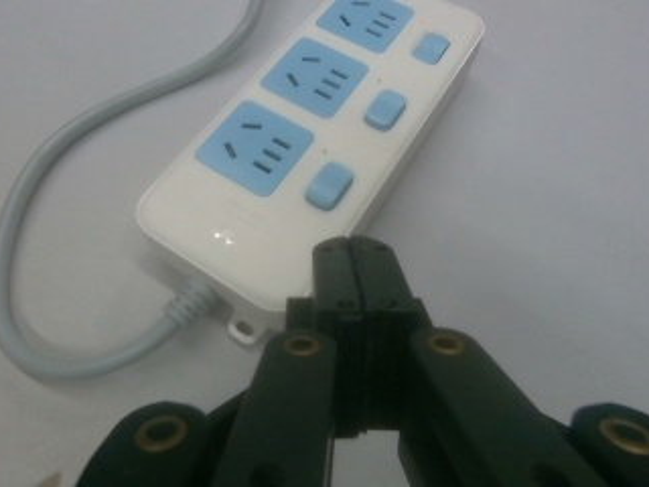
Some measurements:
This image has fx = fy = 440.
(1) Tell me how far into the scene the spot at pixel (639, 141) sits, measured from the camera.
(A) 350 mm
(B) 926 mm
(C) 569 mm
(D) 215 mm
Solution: (D)
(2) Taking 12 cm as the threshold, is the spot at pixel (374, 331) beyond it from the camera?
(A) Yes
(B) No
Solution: (B)
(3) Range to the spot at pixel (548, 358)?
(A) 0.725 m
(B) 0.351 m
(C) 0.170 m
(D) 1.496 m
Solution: (C)
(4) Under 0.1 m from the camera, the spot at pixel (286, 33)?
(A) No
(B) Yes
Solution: (A)
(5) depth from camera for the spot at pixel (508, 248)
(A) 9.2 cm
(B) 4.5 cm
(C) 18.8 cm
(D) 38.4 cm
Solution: (C)
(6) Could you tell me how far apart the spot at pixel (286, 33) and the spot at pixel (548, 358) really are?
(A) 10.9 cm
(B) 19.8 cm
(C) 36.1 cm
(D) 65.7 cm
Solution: (B)
